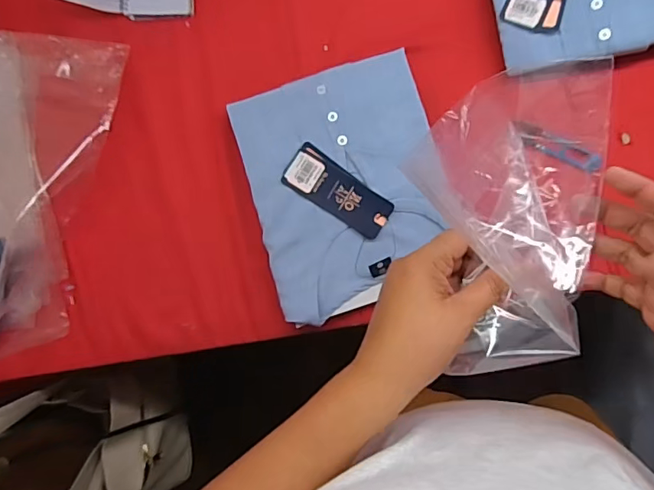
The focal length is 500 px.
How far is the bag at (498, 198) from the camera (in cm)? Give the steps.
Edges: (506, 73), (506, 369)
True span ≈ 22.7 cm
Span in pixels = 369 − 73 = 296 px
Distance from the camera = focal length × true span ÷ span in pixels = 500 × 22.7 ÷ 296 = 38.3 cm
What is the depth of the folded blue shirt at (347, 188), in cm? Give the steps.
Edges: (310, 76), (373, 303)
True span ≈ 26.0 cm
Span in pixels = √((373 − 310)² + (303 − 76)²) = 236 px
Distance from the camera = focal length × true span ÷ span in pixels = 500 × 26.0 ÷ 236 = 55.1 cm
